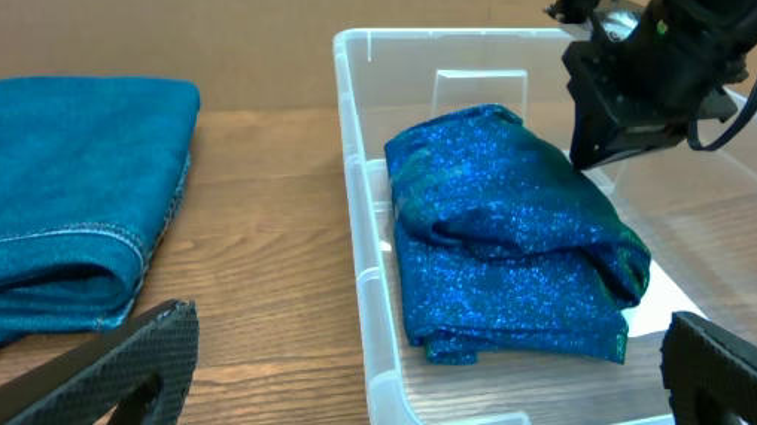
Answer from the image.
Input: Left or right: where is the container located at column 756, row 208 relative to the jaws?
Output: right
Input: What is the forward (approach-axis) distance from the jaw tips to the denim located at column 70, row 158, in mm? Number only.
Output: 259
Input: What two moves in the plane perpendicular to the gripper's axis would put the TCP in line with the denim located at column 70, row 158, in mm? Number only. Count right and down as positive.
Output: [-275, 90]
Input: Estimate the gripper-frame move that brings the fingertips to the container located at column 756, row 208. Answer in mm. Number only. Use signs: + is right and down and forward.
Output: [224, 103, 209]
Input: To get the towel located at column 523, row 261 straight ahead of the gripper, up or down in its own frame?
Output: down
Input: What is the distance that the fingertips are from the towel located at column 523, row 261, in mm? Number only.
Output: 208
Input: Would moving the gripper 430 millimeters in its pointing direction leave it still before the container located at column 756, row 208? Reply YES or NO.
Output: NO
